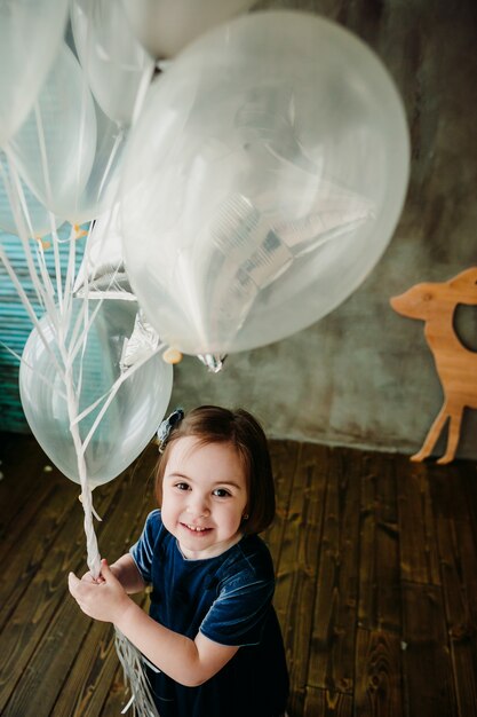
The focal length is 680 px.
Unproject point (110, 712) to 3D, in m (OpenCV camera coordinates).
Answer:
(-0.32, 0.88, 1.68)

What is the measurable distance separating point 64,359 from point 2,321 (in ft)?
5.65

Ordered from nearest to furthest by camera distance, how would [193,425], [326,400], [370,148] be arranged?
[370,148]
[193,425]
[326,400]

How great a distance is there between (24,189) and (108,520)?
4.89ft

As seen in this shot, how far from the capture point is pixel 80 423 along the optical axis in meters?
1.15

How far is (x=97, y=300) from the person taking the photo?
117cm

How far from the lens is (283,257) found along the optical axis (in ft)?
2.53

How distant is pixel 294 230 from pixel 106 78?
37 centimetres

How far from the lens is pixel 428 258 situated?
7.75ft

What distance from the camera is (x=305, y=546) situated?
222 cm

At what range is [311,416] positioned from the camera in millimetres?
2709

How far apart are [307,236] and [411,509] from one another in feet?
6.06

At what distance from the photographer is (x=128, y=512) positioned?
236cm

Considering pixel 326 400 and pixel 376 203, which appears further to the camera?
pixel 326 400

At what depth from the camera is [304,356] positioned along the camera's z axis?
2592 millimetres

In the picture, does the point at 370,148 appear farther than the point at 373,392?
No

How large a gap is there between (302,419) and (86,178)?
1859mm

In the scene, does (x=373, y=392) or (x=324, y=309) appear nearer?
(x=324, y=309)

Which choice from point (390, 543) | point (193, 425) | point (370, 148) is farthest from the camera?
point (390, 543)

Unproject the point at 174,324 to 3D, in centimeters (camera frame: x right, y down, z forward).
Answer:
(-8, -4, 82)

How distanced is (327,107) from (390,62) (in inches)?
63.5

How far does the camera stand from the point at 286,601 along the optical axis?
79.0 inches

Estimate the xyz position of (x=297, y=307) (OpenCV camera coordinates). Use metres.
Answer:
(0.07, -0.06, 0.81)
